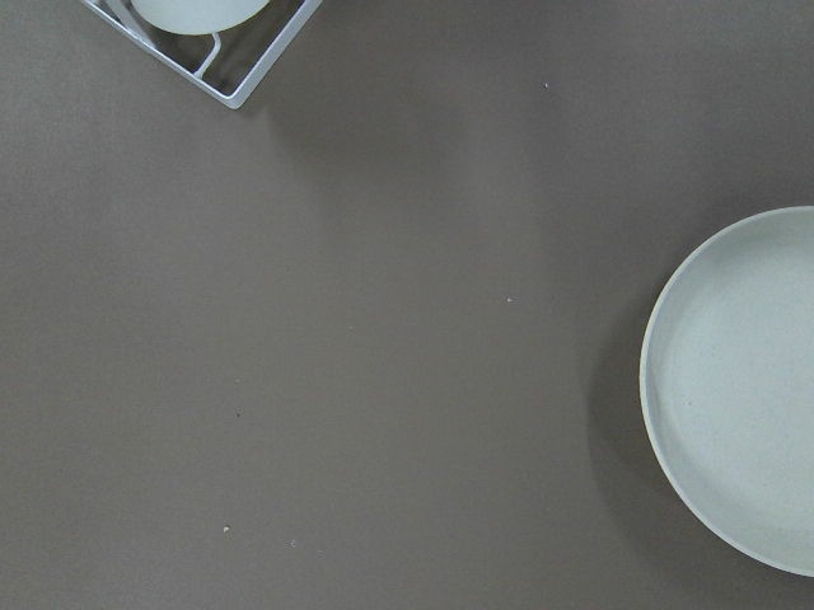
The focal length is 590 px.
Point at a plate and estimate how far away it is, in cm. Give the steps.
Position in the image: (728, 350)
Edge pixels: (726, 228), (726, 540)
Apparent span = 540 - 228 = 312 px
True span ≈ 17.2 cm
Depth = focal length * true span / apparent span = 590 * 17.2 / 312 = 32.5 cm
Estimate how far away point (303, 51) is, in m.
0.358
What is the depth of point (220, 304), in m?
0.341
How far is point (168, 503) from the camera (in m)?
0.329
